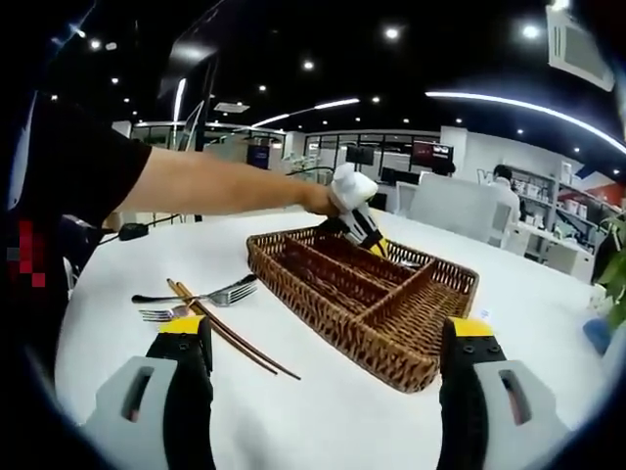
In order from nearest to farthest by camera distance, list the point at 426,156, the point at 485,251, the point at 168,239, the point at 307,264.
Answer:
the point at 307,264 → the point at 168,239 → the point at 485,251 → the point at 426,156

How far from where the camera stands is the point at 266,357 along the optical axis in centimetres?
17.5

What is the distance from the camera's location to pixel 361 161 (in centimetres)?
397.1

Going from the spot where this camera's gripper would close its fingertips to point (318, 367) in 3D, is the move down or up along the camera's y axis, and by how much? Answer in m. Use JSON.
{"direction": "down", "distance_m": 0.082}

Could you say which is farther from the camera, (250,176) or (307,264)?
(307,264)

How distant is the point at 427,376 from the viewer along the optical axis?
0.129 meters

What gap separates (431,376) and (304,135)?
5867 millimetres

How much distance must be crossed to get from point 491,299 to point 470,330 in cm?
34.7

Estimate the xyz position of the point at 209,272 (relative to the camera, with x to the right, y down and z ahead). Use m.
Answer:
(-0.196, 0.076, 0.311)

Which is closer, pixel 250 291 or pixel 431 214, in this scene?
pixel 250 291

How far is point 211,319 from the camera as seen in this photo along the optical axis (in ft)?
0.684

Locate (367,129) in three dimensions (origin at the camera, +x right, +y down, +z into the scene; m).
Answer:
(1.213, -2.760, 5.239)

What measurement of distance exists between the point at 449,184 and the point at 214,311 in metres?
1.067

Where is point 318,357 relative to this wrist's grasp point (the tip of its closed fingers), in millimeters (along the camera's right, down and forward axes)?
(-17, 79, 57)

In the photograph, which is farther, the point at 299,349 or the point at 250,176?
the point at 250,176

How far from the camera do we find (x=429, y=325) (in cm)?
22.8

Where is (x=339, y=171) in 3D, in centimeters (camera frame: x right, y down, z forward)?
(2.7, -9.6, 34.2)

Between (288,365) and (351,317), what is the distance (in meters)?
0.081

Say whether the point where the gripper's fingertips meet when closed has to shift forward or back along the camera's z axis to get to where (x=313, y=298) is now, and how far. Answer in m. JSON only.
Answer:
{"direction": "forward", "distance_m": 0.091}

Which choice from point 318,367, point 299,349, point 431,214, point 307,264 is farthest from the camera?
point 431,214

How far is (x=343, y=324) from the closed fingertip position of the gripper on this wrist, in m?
0.072

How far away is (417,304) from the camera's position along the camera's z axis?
0.276 m

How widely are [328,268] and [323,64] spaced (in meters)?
3.854

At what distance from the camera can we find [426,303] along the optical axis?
0.279m

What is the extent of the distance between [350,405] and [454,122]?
567.2 centimetres

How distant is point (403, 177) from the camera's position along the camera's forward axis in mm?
3946

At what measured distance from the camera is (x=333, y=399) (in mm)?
135
